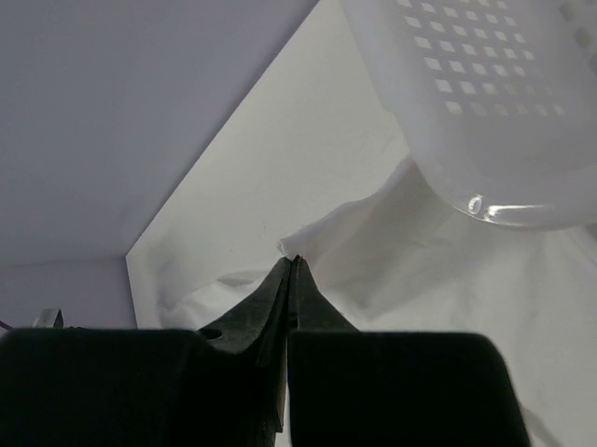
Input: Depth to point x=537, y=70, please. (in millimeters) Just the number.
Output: 170
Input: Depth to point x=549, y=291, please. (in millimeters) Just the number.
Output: 190
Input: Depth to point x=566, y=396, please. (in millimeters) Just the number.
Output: 187
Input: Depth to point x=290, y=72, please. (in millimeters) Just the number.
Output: 341
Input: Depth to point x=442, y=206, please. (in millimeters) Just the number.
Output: 234
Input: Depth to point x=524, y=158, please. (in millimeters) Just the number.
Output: 128
